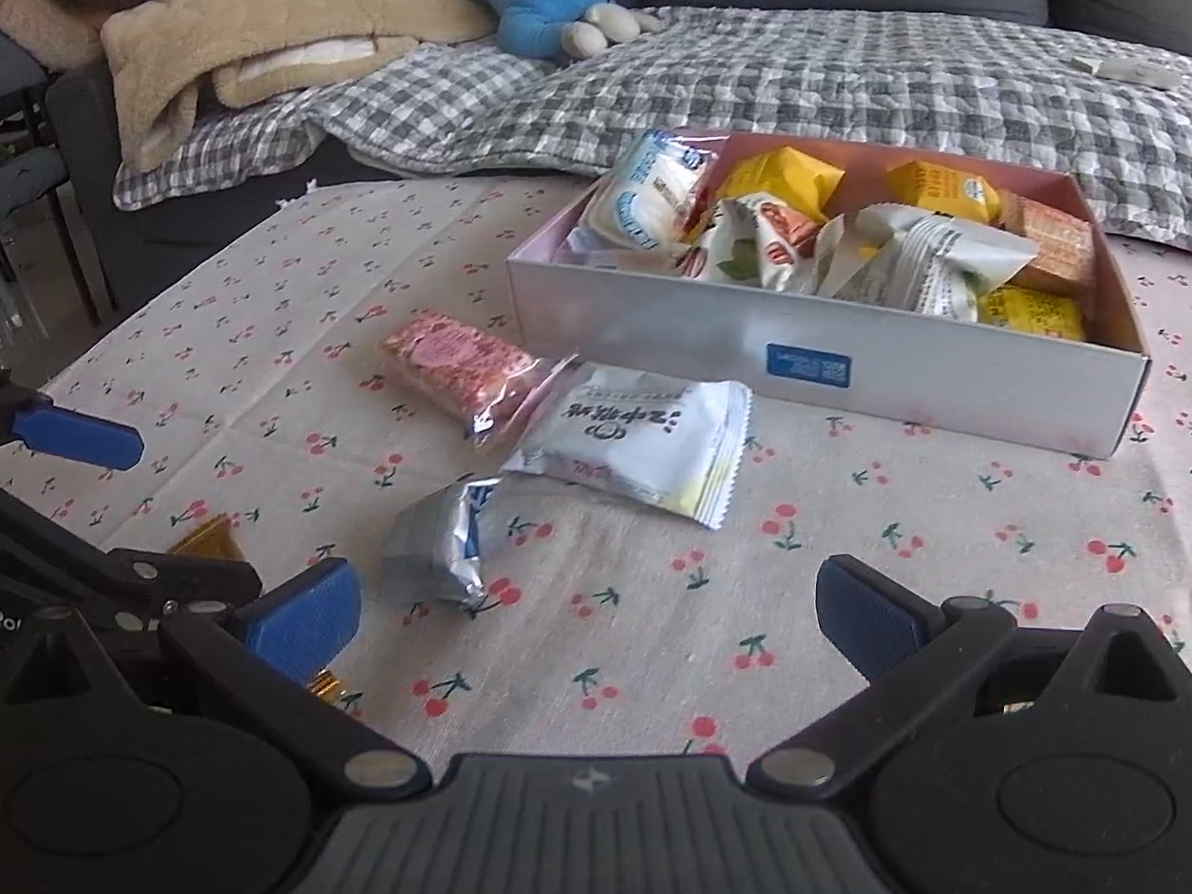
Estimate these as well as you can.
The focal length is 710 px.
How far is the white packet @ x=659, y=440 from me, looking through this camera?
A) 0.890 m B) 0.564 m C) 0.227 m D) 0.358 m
C)
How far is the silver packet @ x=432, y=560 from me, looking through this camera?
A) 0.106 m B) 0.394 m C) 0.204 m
C)
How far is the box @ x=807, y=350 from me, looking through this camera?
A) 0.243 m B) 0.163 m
A)
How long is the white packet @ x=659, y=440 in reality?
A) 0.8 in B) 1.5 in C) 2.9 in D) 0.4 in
C)
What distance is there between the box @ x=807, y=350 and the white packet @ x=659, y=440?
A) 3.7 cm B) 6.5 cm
B)
